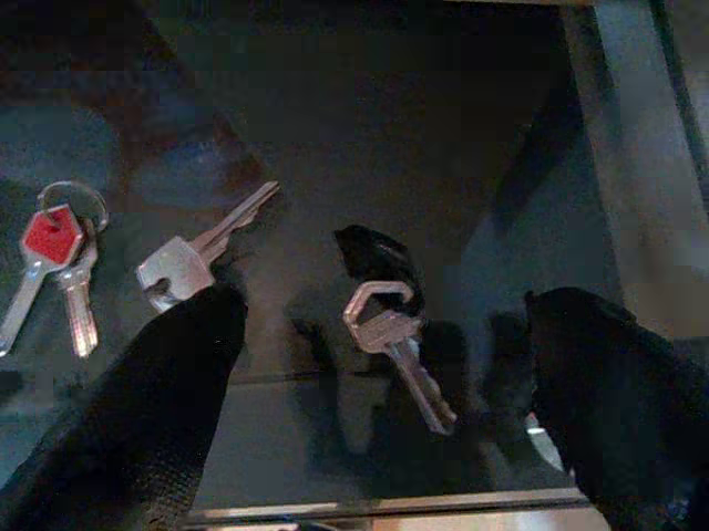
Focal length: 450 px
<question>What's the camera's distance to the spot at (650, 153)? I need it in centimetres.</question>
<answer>14.8 centimetres.</answer>
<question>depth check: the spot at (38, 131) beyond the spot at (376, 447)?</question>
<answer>Yes.</answer>
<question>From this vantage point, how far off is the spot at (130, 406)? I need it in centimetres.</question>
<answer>6.2 centimetres.</answer>
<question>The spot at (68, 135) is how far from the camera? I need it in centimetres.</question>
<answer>15.2 centimetres.</answer>
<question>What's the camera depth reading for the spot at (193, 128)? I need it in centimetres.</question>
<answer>15.0 centimetres.</answer>
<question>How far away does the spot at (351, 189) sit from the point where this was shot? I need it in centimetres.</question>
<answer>14.6 centimetres.</answer>
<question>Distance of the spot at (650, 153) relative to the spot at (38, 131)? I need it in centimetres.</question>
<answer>20.7 centimetres.</answer>
